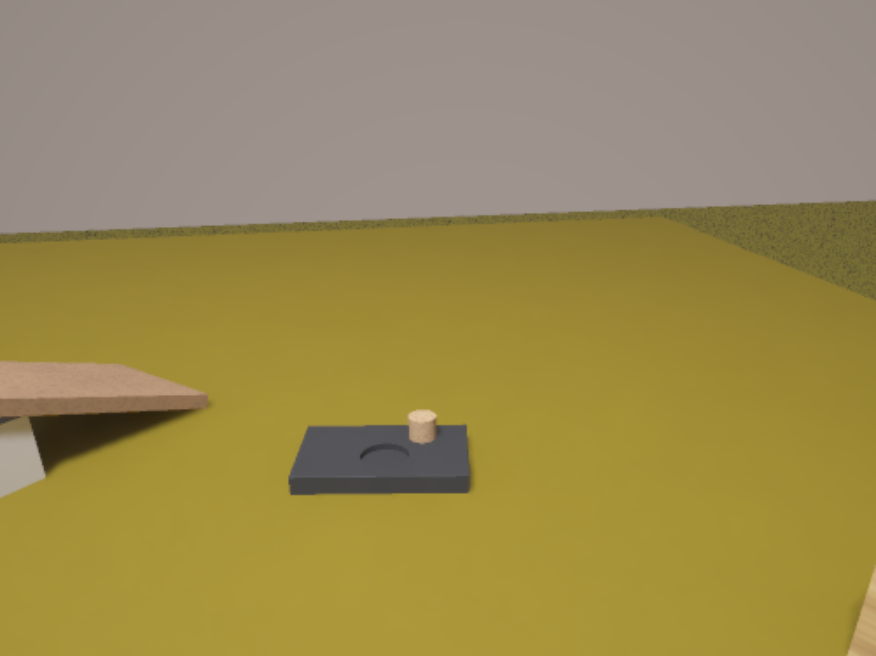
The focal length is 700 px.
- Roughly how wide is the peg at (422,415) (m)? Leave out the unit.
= 0.016
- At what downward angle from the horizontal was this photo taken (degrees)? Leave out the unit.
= 19
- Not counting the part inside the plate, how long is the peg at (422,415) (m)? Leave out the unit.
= 0.014
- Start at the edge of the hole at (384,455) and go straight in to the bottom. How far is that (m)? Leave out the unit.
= 0.004
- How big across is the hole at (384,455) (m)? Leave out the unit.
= 0.027
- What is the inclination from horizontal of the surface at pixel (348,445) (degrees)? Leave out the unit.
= 0
